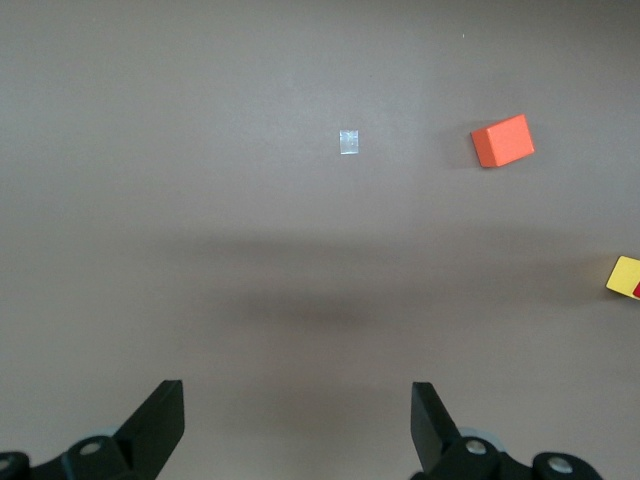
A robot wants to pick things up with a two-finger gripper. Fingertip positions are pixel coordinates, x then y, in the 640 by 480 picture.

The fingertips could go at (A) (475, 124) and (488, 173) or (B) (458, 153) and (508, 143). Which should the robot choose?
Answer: A

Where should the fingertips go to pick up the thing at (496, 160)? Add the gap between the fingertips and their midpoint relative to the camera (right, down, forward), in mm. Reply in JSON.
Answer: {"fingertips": [[487, 173], [508, 110]], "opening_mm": 82, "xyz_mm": [225, -132, 497]}

